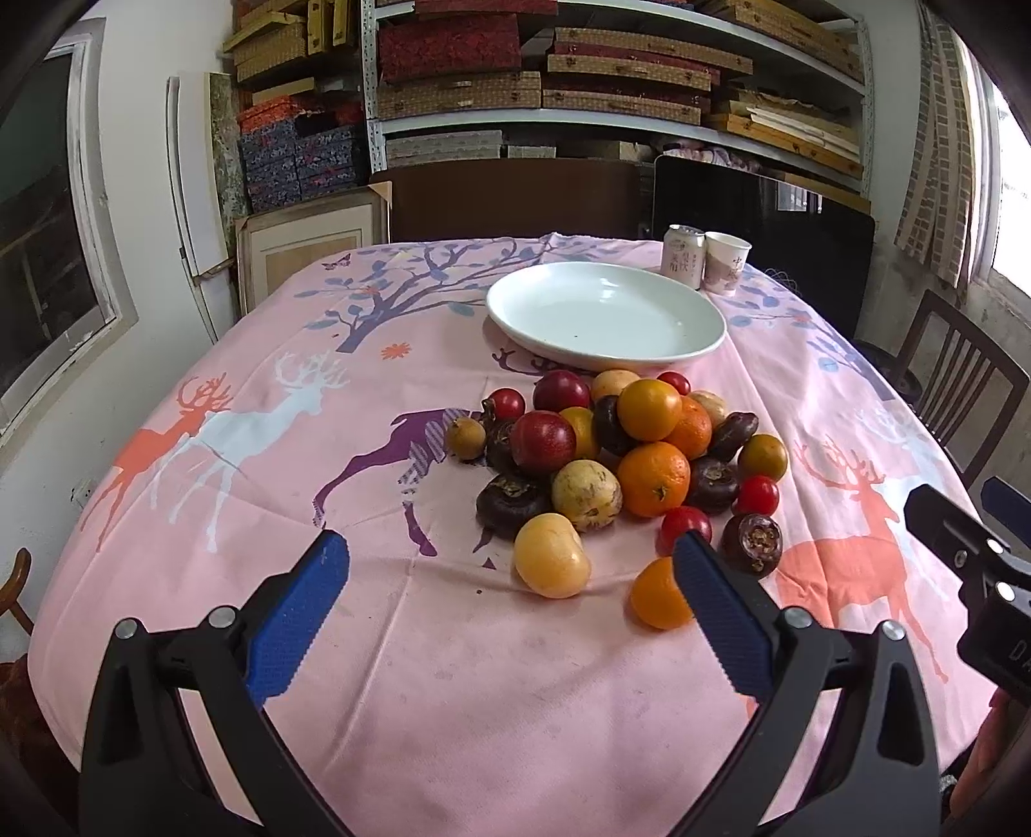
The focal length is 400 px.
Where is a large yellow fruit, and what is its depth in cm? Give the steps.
Pixel: (553, 564)
Edges: (516, 571), (581, 545)
Span in pixels = sqrt((581 - 516)^2 + (571 - 545)^2) = 70 px
Real span: about 3.3 cm
Depth = focal length * real span / span in pixels = 400 * 3.3 / 70 = 18.9 cm
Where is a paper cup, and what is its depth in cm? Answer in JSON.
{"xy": [725, 251], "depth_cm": 46.7}
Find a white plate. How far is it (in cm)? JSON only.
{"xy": [588, 315], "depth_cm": 43.3}
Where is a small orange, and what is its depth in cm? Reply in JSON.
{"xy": [653, 475], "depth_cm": 21.2}
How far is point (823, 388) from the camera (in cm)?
32.2
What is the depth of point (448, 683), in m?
0.156
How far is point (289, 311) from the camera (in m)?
0.485
